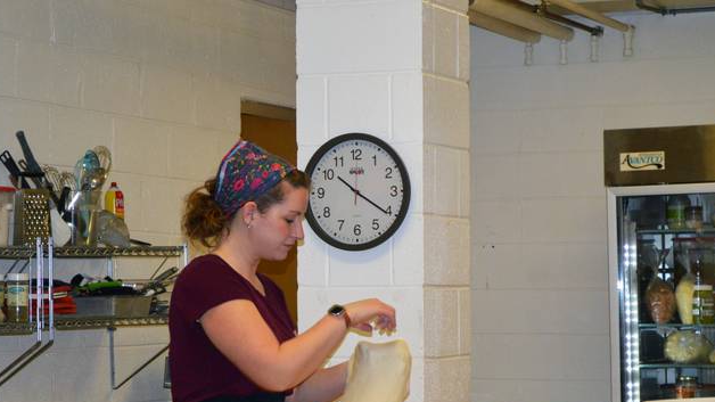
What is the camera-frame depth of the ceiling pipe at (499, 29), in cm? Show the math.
Edge pixels: (468, 15), (539, 41)
True span across the view ≈ 36.5 cm
Span in the image = √((539 - 468)² + (41 - 15)²) = 76 px
Focal length ≈ 1220 px
Distance from the camera = focal length · true span / span in the image = 1220 · 36.5 / 76 = 585.9 cm
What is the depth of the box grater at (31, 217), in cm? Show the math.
Edge pixels: (31, 188), (31, 245)
True span across the view ≈ 19.7 cm
Span in the image = 245 - 188 = 57 px
Distance from the camera = focal length · true span / span in the image = 1220 · 19.7 / 57 = 421.6 cm
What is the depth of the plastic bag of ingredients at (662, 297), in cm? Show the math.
Edge pixels: (657, 276), (662, 324)
True span across the view ≈ 21.2 cm
Span in the image = √((662 - 657)² + (324 - 276)²) = 48 px
Distance from the camera = focal length · true span / span in the image = 1220 · 21.2 / 48 = 538.8 cm
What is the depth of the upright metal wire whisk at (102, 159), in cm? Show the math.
Edge pixels: (98, 145), (109, 172)
True span across the view ≈ 11.1 cm
Span in the image = √((109 - 98)² + (172 - 145)²) = 29 px
Distance from the camera = focal length · true span / span in the image = 1220 · 11.1 / 29 = 467.0 cm
